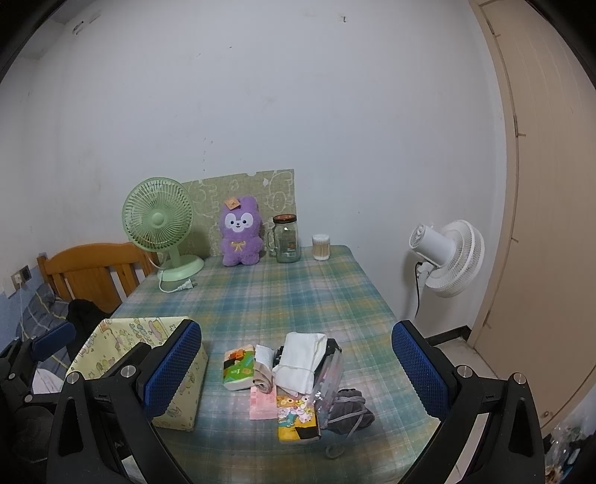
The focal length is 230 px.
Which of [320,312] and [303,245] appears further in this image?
[303,245]

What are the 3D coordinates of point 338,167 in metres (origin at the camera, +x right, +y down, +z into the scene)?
(0.142, -0.298, 0.724)

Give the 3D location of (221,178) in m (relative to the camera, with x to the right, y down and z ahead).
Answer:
(-0.248, -0.260, 0.707)

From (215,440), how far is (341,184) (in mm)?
766

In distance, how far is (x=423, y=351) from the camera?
0.263 ft

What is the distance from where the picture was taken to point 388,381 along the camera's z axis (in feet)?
0.95

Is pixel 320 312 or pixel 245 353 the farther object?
pixel 320 312

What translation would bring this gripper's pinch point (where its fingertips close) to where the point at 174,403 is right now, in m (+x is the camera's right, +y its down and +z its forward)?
(-0.144, 0.137, 0.071)

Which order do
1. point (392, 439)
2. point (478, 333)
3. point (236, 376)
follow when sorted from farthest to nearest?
point (478, 333) > point (236, 376) > point (392, 439)

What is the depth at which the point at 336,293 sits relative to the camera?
1.739ft

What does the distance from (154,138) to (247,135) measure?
34.5cm

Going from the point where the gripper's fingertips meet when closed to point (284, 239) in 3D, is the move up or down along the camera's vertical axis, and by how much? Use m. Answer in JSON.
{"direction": "up", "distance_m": 0.088}

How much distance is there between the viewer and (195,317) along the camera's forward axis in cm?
47.5

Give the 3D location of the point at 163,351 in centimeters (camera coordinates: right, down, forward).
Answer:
(-5.5, 3.9, 7.7)

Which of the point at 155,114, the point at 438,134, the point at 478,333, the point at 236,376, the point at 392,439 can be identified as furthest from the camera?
the point at 478,333

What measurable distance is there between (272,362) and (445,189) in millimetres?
900

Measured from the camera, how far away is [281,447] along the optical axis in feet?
0.69

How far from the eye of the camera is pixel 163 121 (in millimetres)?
597

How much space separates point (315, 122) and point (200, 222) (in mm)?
522

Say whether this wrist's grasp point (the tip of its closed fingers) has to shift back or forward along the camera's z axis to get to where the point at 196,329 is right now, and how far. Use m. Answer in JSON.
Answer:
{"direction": "back", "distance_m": 0.026}

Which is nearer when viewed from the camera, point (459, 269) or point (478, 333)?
point (459, 269)

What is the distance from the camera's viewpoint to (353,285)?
0.56 metres

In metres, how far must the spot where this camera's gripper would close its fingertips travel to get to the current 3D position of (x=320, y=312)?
0.35

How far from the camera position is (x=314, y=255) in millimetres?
723

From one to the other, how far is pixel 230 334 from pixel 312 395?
0.22m

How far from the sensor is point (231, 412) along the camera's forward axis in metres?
0.26

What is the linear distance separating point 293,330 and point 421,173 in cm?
73.9
